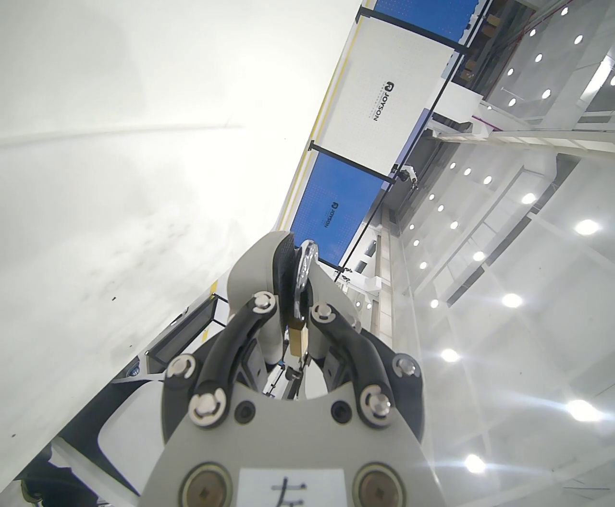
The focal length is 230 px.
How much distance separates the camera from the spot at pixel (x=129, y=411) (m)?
about 0.413 m
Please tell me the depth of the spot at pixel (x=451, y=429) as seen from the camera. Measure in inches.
about 156.3 in
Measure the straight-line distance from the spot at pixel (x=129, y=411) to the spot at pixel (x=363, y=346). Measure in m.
about 0.552 m
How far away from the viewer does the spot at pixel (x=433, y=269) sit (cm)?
about 596.3 cm
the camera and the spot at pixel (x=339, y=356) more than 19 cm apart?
no
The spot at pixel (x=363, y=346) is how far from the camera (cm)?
about 7.9 cm
